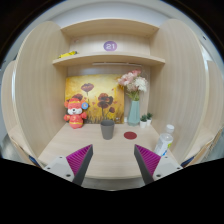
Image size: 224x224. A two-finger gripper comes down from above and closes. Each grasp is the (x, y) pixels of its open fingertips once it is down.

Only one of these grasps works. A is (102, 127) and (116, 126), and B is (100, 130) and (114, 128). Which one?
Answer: B

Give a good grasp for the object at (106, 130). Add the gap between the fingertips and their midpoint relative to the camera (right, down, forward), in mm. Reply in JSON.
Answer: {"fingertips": [[99, 129], [115, 129]], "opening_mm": 90, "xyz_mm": [-28, 105, 495]}

